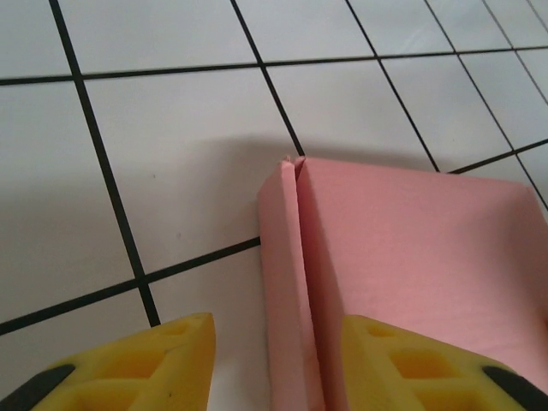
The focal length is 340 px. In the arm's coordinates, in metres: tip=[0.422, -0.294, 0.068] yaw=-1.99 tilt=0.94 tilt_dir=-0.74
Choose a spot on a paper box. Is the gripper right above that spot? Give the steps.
Paper box: at (437, 256)
Going straight down, the gripper lands at: (222, 339)
Error right in the image ≈ 0.073 m
Error up in the image ≈ 0.030 m
Image right, in the arm's axes = (cos(yaw), sin(yaw)) = (cos(-1.99), sin(-1.99)) = (-0.407, -0.913)
Image up, in the arm's axes = (-sin(yaw), cos(yaw)) = (0.913, -0.407)
Move = error right * image right + error up * image up = 0.073 * (-0.407, -0.913) + 0.030 * (0.913, -0.407) = (-0.002, -0.079) m
Target = tip + move = (0.422, -0.294) + (-0.002, -0.079) = (0.420, -0.373) m
Length of the move = sqrt((-0.002)^2 + (-0.079)^2) = 0.079 m
Lined up (within 0.02 m)? 0.079 >= 0.02, so no
